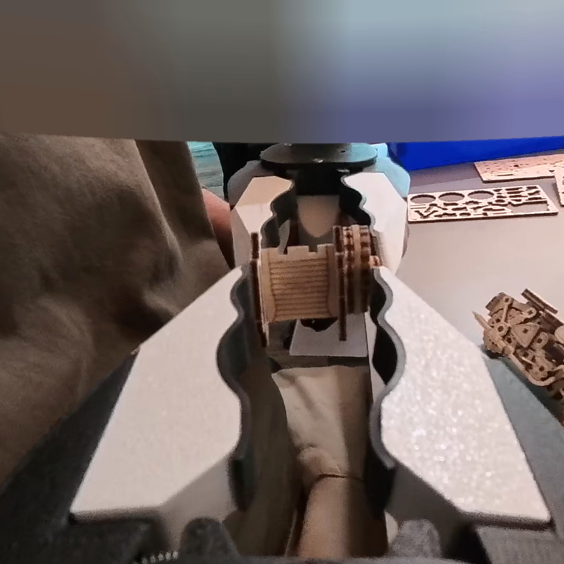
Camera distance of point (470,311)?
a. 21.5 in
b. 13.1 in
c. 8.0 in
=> b.
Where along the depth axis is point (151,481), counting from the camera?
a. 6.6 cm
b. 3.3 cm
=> a.
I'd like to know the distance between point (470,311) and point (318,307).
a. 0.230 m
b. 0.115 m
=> a.
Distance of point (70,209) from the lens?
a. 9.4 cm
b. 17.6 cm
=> b.
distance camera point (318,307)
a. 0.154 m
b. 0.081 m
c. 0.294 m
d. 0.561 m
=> a.
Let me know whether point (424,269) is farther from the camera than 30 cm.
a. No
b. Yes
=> b.
